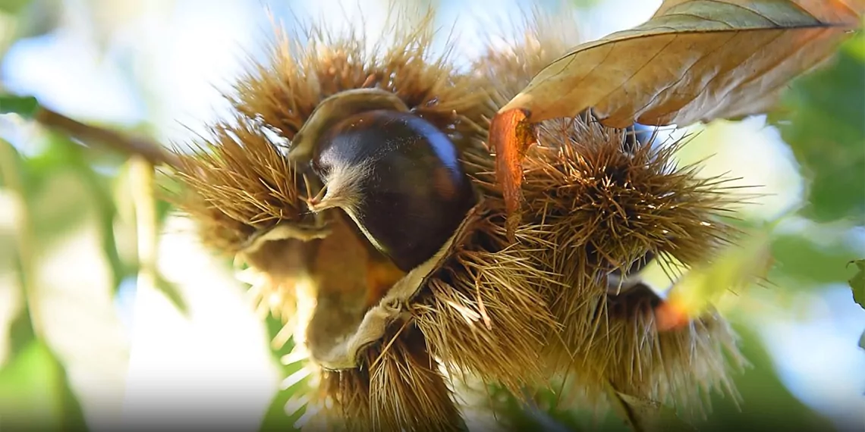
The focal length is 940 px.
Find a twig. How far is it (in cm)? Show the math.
Location: (105, 136)
Endpoints: (33, 116), (177, 161)
Span in pixels = √((177 − 33)² + (161 − 116)²) = 151 px
True span ≈ 3.2 cm
Depth = focal length × true span / span in pixels = 940 × 3.2 / 151 = 19.9 cm
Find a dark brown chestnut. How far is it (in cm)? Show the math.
Location: (394, 183)
Endpoints: (328, 127), (453, 233)
Span in pixels = √((453 − 328)² + (233 − 127)²) = 164 px
True span ≈ 2.6 cm
Depth = focal length × true span / span in pixels = 940 × 2.6 / 164 = 14.9 cm
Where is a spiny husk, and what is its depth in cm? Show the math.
Location: (611, 236)
Endpoints: (533, 29), (684, 407)
Span in pixels = √((684 − 533)² + (407 − 29)²) = 407 px
True span ≈ 6.7 cm
Depth = focal length × true span / span in pixels = 940 × 6.7 / 407 = 15.5 cm
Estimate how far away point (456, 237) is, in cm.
15.3
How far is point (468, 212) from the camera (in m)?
0.154
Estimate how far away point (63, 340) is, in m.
0.205
